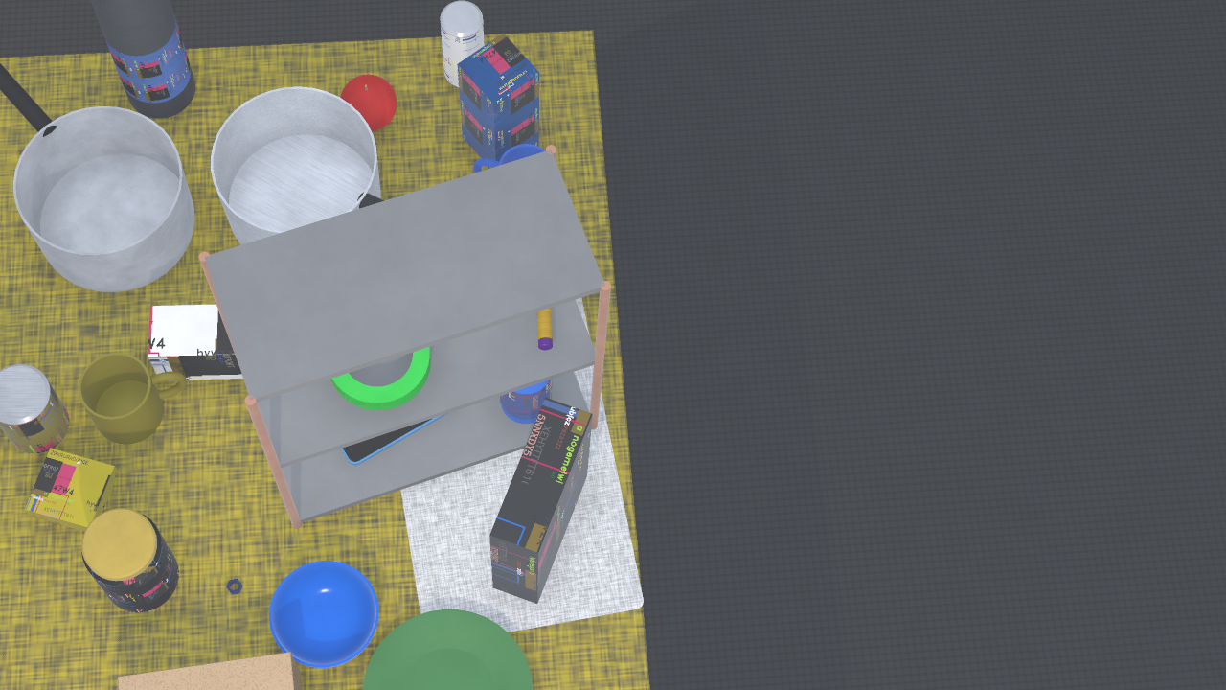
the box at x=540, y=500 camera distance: 209cm
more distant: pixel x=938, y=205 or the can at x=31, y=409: Pixel x=938, y=205
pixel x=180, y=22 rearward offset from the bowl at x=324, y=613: 122cm
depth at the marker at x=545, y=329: 215cm
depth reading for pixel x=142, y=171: 245cm
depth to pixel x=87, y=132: 240cm
